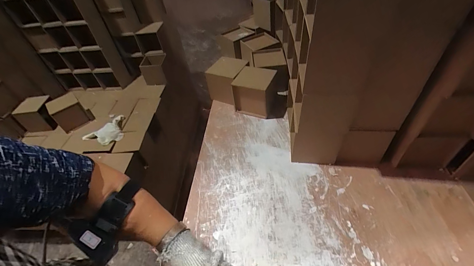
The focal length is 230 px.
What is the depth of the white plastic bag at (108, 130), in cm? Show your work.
Edges: (82, 139), (125, 117)
Real span ≈ 20.3 cm
Apparent span = sqrt((125 - 82)^2 + (139 - 117)^2) = 48 px
Distance from the camera = focal length * real span / apparent span = 230 * 20.3 / 48 = 97.3 cm
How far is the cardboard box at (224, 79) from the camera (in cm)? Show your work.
Edges: (229, 57), (215, 100)
Real span ≈ 15.8 cm
Apparent span = sqrt((229 - 215)^2 + (100 - 57)^2) = 45 px
Distance from the camera = focal length * real span / apparent span = 230 * 15.8 / 45 = 80.8 cm
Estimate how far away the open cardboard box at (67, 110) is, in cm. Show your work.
Edges: (59, 126), (89, 110)
Real span ≈ 15.4 cm
Apparent span = sqrt((89 - 59)^2 + (126 - 110)^2) = 34 px
Distance from the camera = focal length * real span / apparent span = 230 * 15.4 / 34 = 104.2 cm
